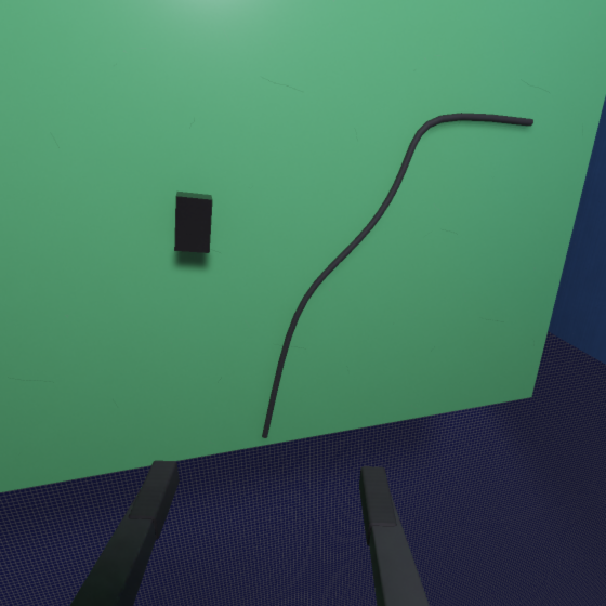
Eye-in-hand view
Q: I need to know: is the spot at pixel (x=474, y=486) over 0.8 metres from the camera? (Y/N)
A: Y.
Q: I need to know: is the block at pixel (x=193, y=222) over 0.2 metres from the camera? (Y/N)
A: Y.
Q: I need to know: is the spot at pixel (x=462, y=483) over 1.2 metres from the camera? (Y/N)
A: Y.
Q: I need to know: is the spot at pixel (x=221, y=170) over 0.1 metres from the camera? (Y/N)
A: Y.
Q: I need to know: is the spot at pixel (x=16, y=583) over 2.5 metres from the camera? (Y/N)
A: N.
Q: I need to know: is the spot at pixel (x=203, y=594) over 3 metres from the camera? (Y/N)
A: N.
